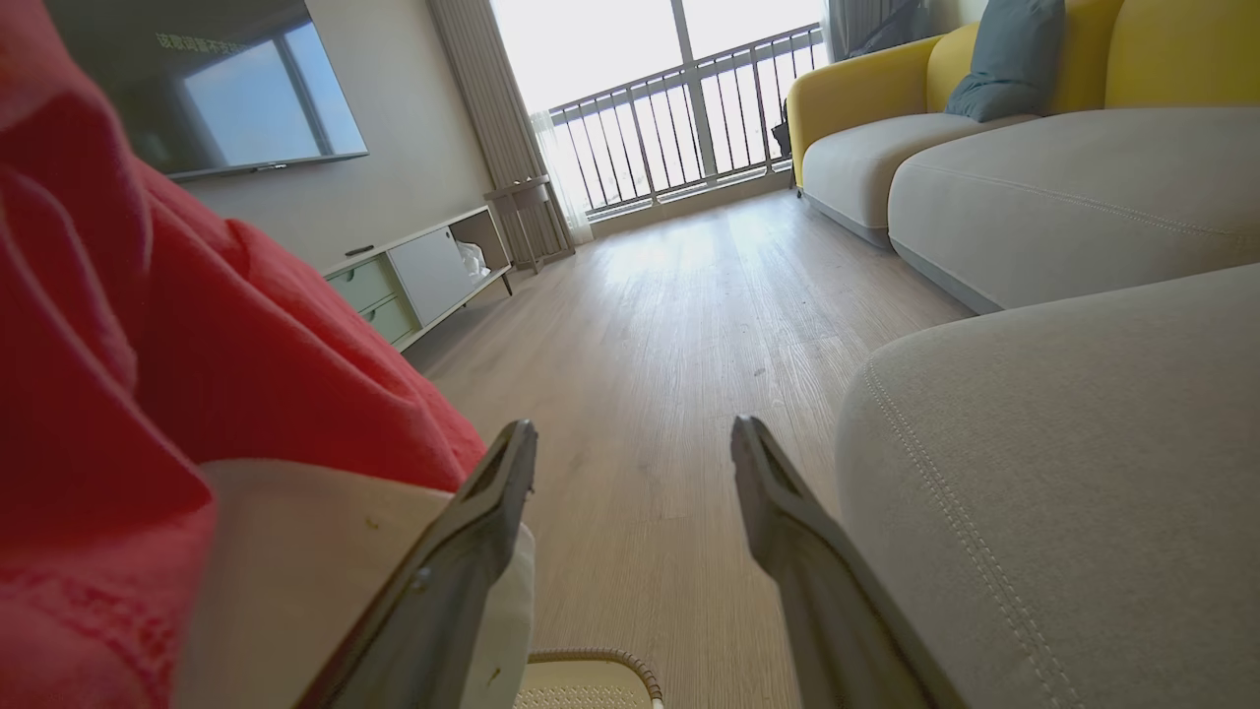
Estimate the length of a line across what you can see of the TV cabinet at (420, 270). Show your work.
Physical span ≈ 33.8 cm
Endpoints: (404, 239), (445, 317)
Apparent span = √((445 - 404)² + (317 - 239)²) = 88 px
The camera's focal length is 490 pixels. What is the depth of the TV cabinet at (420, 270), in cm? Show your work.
Distance = focal length × physical span / apparent span = 490 × 33.8 / 88 = 188.2 cm
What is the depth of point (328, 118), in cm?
201.9
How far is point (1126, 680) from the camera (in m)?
0.187
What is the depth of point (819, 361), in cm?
112.8
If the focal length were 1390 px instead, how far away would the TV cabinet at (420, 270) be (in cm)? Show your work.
Distance = focal length × physical span / apparent span = 1390 × 33.8 / 88 = 533.9 cm
